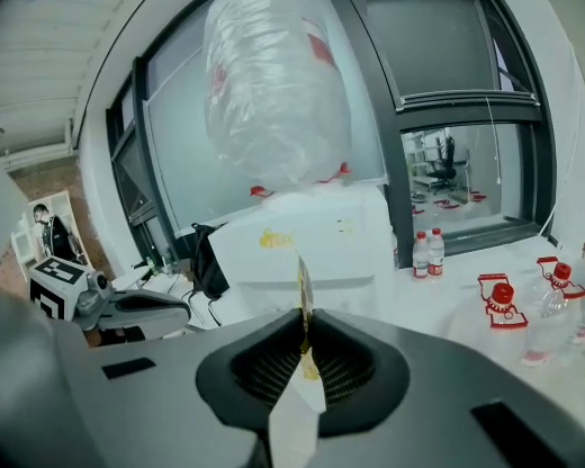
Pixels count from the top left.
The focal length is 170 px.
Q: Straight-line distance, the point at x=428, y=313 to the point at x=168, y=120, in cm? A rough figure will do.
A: Close to 204 cm.
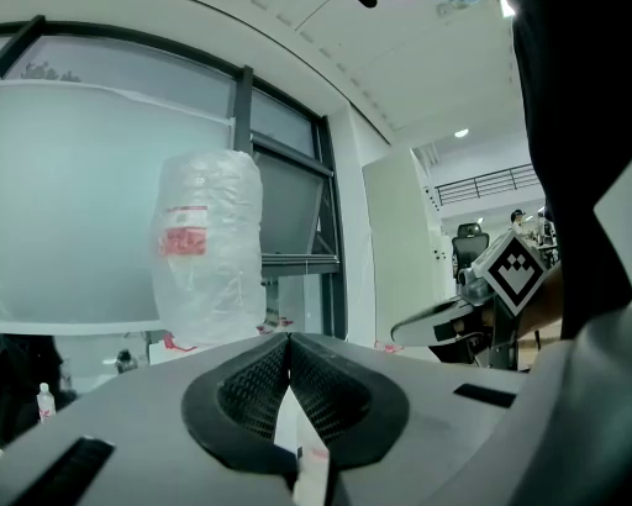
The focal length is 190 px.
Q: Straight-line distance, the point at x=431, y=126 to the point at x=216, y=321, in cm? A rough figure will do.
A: Close to 340 cm.
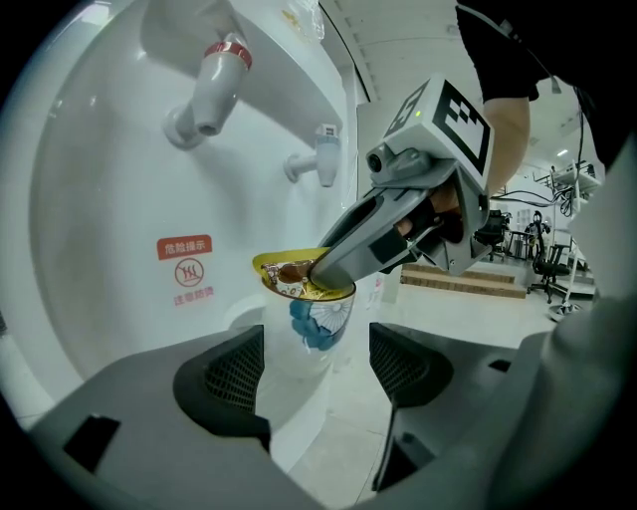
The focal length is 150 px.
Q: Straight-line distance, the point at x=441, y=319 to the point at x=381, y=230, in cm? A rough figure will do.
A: Close to 146 cm.
